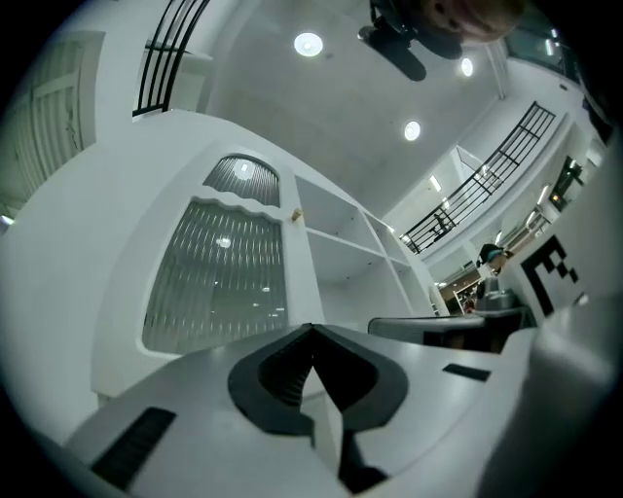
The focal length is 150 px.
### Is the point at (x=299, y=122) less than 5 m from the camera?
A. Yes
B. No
A

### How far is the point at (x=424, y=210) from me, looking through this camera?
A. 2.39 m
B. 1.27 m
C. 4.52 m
C

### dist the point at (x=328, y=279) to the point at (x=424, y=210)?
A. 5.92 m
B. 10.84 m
A

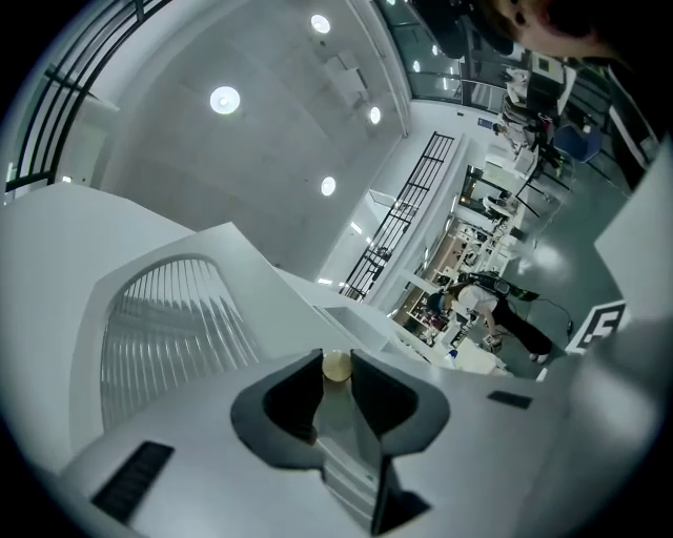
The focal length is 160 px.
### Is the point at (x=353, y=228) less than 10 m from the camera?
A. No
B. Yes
B

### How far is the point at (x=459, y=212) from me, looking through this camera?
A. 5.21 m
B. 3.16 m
A

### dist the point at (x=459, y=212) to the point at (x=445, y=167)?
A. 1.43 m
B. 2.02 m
B

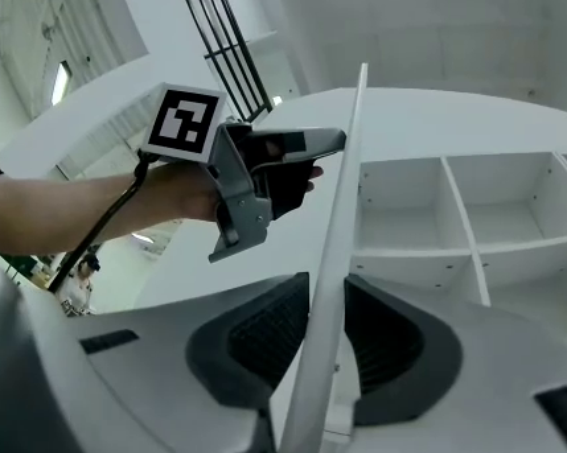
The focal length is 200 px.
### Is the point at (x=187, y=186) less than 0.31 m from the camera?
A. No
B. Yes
B

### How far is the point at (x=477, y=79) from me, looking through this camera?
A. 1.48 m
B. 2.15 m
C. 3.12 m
B

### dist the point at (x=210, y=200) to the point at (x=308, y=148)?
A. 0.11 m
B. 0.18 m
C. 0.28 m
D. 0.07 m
A

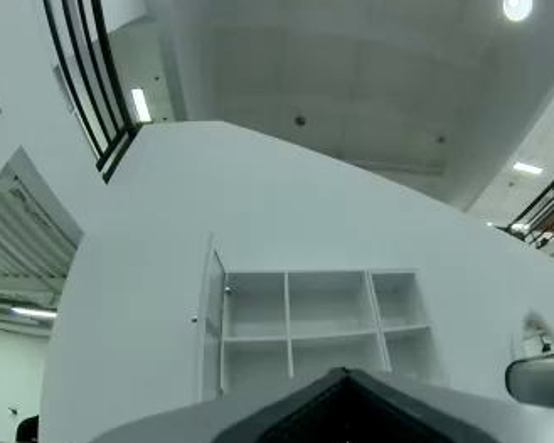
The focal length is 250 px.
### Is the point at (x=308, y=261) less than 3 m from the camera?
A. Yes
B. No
A

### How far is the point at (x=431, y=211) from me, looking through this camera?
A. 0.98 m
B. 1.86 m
B

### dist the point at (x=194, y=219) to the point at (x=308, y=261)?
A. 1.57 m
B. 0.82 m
B

